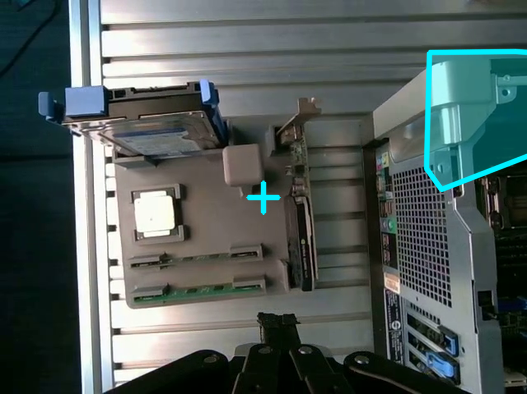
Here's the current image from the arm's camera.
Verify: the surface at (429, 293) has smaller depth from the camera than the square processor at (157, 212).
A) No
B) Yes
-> B
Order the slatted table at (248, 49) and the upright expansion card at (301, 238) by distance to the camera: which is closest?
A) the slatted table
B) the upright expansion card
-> B
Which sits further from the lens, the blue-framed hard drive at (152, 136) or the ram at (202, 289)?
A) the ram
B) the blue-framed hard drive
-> A
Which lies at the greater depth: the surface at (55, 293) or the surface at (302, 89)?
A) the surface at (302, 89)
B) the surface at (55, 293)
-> B
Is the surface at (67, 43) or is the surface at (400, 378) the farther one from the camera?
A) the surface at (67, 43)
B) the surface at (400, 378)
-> A
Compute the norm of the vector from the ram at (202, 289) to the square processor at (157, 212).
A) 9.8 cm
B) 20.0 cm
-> A
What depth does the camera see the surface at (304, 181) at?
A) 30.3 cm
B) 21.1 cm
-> A
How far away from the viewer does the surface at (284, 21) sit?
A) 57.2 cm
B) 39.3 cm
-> B
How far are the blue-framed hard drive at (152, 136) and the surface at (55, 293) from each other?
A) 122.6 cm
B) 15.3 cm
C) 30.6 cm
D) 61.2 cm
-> A
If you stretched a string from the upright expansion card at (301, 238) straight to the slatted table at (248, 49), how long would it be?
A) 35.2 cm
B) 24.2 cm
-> B
